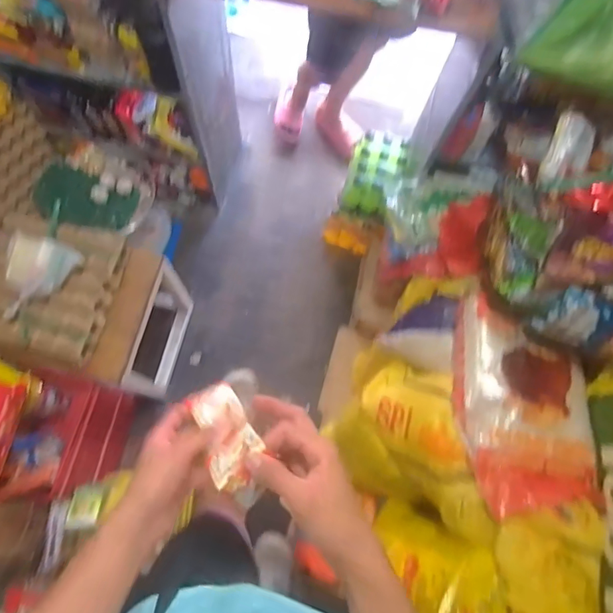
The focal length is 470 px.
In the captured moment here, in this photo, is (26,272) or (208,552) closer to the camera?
(208,552)

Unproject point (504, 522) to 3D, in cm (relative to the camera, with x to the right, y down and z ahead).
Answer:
(35.6, 38.5, 90.6)

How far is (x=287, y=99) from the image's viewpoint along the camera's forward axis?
5.926 ft

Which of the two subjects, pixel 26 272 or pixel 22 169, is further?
pixel 22 169

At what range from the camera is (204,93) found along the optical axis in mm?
1202

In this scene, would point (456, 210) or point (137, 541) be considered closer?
point (137, 541)

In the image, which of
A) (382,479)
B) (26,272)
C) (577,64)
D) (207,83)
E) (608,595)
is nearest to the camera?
(577,64)

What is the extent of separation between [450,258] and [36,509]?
1124mm

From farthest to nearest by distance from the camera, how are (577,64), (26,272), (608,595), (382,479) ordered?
(382,479)
(26,272)
(608,595)
(577,64)

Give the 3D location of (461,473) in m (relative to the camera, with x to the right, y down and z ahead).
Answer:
(0.293, 0.313, 0.943)

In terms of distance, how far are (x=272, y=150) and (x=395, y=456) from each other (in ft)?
4.19

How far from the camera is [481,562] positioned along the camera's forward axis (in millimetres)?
914

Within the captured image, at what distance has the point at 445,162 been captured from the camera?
1177 mm

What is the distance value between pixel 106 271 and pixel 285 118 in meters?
1.06

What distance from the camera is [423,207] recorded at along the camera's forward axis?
1.18 meters

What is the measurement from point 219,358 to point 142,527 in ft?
3.87

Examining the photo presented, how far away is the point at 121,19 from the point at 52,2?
15.5 centimetres

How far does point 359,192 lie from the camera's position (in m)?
1.45

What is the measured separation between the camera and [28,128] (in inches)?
55.27

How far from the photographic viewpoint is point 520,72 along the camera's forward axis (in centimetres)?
105.3

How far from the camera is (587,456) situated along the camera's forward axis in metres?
0.91

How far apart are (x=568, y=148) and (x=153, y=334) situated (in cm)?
126.3

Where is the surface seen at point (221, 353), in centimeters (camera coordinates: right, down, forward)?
(-30.1, 15.5, 164.2)
